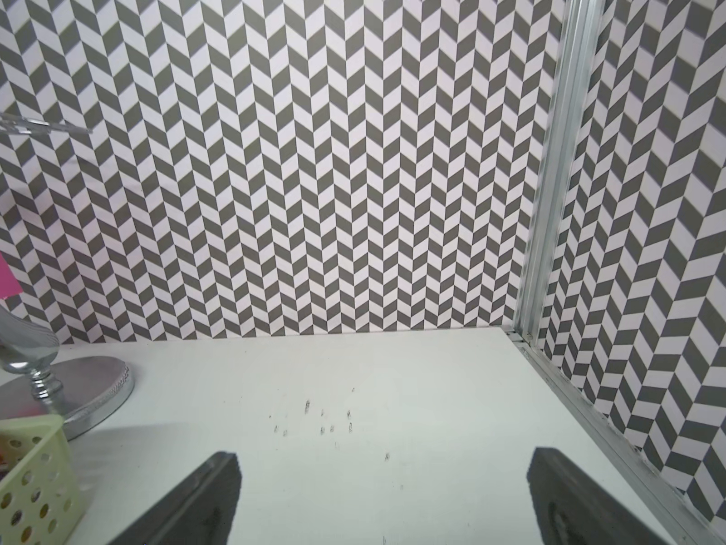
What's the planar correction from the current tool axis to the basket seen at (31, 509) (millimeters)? left by 222 millimeters / down by 126 millimeters
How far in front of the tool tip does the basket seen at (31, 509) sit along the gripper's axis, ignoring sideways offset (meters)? 0.053 meters
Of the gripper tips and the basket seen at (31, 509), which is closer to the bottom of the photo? the basket seen at (31, 509)
